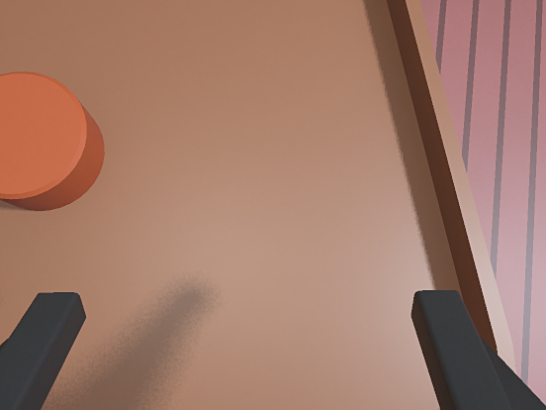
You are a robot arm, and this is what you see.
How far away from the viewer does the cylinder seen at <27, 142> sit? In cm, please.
16 cm

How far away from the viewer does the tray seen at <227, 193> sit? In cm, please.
19 cm

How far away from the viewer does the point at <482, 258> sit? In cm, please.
18 cm

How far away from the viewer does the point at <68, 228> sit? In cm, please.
18 cm

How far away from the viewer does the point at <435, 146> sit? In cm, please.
19 cm

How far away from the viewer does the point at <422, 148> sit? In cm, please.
20 cm

